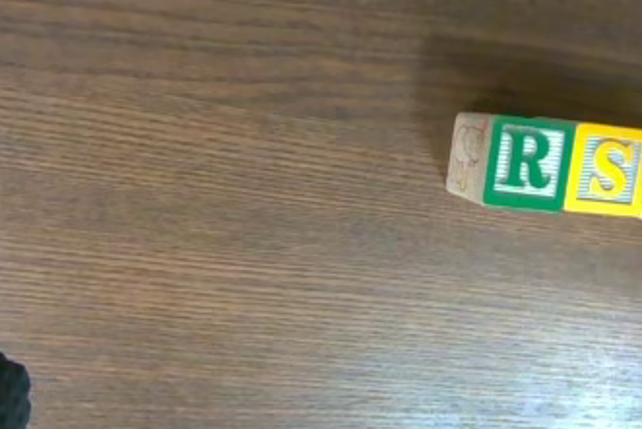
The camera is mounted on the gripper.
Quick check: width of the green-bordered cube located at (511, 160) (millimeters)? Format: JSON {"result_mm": 39}
